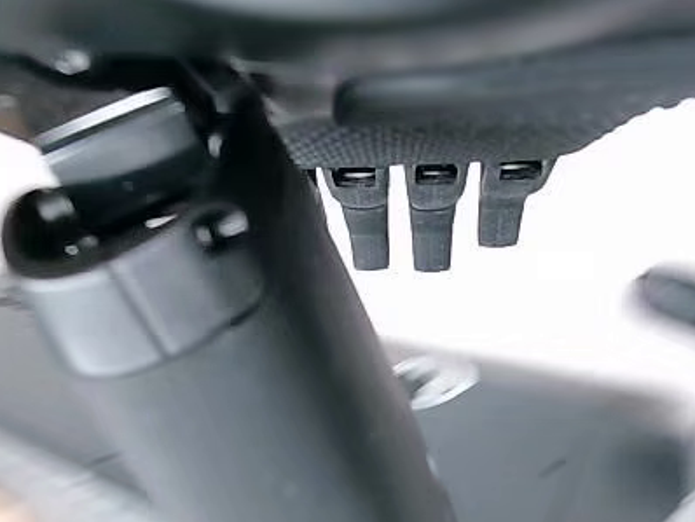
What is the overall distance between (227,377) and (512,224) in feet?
0.429

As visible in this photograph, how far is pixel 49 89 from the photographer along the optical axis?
0.051m

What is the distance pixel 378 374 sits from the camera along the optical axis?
71 millimetres

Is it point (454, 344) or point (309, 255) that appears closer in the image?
point (309, 255)

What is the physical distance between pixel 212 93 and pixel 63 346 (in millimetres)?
28

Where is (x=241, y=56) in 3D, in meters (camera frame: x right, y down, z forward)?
(-0.009, -0.018, 0.051)

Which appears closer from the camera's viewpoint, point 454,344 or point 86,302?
point 86,302

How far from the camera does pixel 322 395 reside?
0.196 feet

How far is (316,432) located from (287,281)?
0.018 metres

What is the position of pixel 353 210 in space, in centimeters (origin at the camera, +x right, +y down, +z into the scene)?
(0.2, -1.4, 15.3)

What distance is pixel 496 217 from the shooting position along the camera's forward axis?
6.33 inches

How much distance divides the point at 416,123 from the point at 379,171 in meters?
0.064

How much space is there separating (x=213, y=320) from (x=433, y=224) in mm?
114

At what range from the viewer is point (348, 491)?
64 millimetres

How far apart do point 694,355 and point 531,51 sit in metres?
0.643

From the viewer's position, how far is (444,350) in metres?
0.706

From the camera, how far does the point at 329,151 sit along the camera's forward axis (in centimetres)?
8.3

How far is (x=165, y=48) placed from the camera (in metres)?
0.050

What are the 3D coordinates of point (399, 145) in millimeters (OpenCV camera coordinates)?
(8, -17, 79)

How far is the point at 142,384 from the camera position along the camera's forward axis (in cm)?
5.1
